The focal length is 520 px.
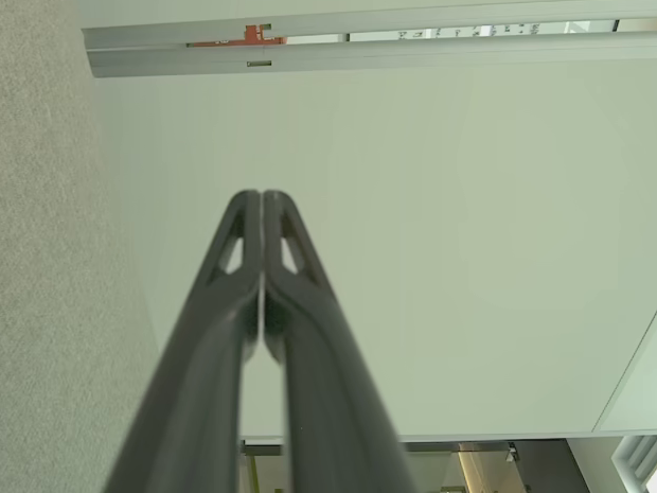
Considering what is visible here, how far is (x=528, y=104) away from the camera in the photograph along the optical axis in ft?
2.59

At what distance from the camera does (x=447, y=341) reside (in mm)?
1114

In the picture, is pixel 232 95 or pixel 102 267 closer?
pixel 102 267

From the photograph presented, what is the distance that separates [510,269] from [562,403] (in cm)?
45.2

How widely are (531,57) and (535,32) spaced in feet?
0.11

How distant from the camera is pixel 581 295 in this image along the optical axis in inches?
41.55

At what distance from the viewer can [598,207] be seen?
0.93 m

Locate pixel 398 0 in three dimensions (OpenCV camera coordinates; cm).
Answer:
(9.6, -32.7, 67.2)

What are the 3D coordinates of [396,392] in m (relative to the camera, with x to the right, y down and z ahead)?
(0.144, 0.315, 1.211)

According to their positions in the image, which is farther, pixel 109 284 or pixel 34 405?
pixel 109 284

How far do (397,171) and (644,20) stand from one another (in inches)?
15.43

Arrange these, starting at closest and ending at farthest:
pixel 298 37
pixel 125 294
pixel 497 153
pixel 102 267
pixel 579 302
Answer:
pixel 102 267, pixel 125 294, pixel 298 37, pixel 497 153, pixel 579 302

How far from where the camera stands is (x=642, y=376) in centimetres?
124.5

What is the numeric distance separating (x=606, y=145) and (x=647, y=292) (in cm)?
36.3

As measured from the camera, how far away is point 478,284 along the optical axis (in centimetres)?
101.8

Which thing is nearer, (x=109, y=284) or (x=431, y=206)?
(x=109, y=284)

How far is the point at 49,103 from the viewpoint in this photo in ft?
0.94

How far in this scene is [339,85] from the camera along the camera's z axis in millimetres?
743

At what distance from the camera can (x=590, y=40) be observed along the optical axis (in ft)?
2.43

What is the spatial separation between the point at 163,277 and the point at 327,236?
32.0 cm

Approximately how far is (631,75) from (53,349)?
826 mm

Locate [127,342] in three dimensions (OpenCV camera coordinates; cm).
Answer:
(-17.3, 8.4, 43.9)

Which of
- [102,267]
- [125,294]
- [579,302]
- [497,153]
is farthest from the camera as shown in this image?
[579,302]
